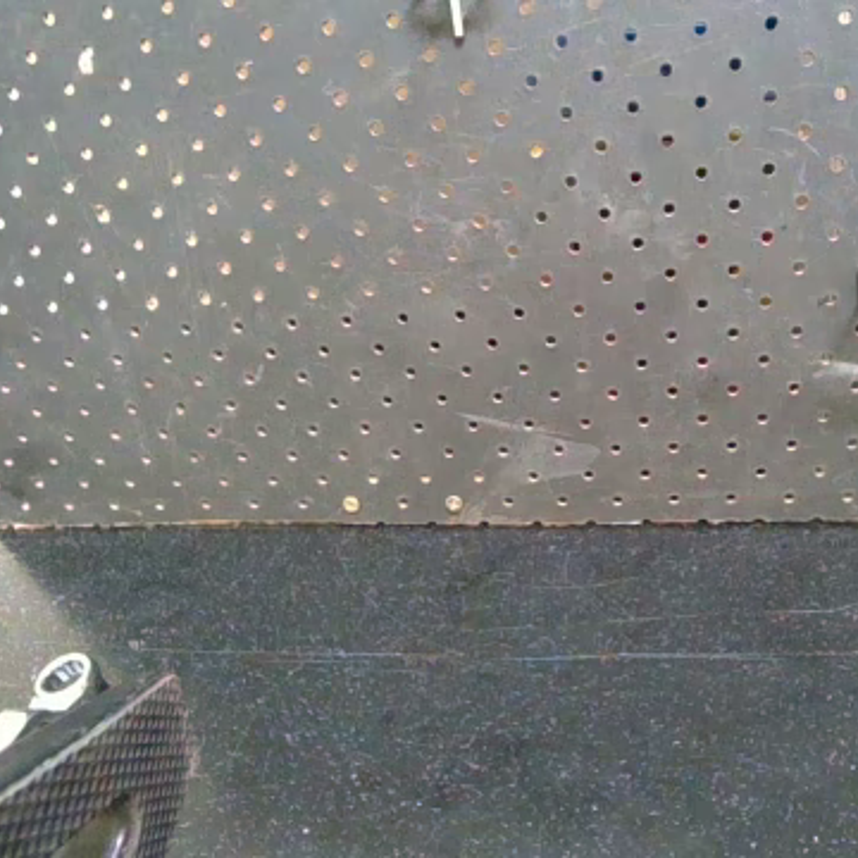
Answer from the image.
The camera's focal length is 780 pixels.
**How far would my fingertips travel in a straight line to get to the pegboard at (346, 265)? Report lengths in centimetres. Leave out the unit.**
28

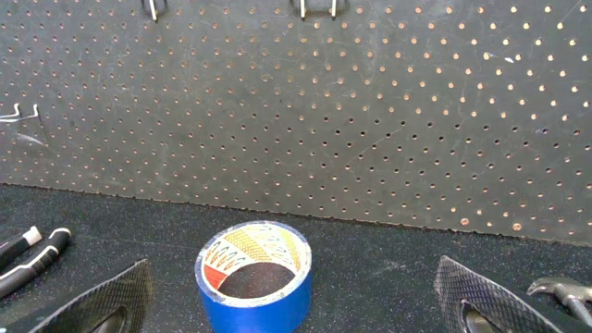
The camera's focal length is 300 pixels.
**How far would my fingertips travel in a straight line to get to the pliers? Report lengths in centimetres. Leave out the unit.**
32

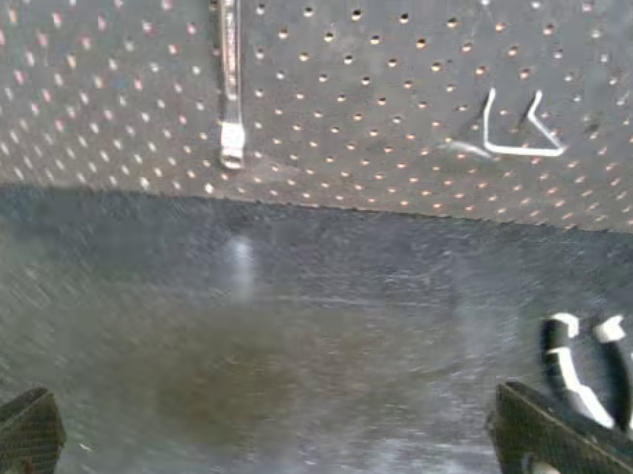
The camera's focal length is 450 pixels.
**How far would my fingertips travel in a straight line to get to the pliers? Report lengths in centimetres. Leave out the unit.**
34

